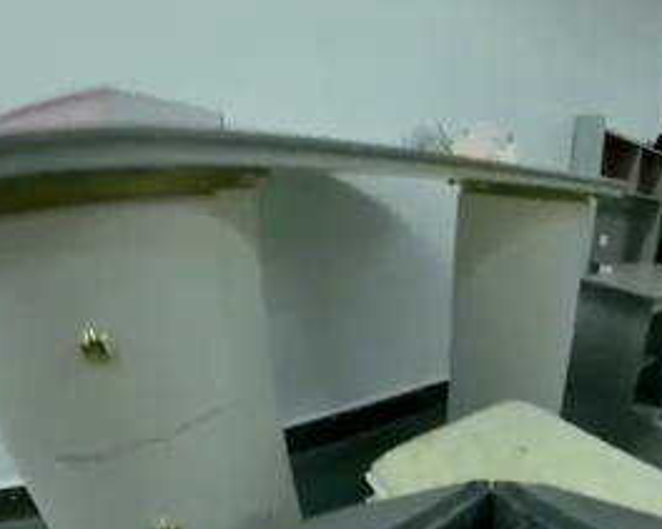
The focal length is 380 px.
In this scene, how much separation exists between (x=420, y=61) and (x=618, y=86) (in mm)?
975

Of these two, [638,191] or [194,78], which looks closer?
[194,78]

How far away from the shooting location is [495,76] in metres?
0.997

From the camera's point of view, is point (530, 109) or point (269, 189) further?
point (530, 109)

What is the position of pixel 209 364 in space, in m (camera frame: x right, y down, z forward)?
(-0.131, 0.102, 0.415)

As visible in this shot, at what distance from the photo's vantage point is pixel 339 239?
3.156 ft

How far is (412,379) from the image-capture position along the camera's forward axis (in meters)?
1.113

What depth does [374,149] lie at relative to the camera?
0.386 m

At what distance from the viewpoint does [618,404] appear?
1018 millimetres

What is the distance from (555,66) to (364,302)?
1.011 m

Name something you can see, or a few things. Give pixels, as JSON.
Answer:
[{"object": "stool", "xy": [547, 465]}]

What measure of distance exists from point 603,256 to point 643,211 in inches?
13.13

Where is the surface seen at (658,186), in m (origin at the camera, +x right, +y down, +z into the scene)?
(1.410, -0.401, 1.247)

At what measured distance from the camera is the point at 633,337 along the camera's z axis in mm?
952

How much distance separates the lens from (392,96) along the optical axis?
3.025 ft

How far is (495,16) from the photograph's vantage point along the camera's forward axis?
95.3 centimetres

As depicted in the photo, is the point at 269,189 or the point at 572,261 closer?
the point at 572,261

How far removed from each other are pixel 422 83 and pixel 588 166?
67.6 cm
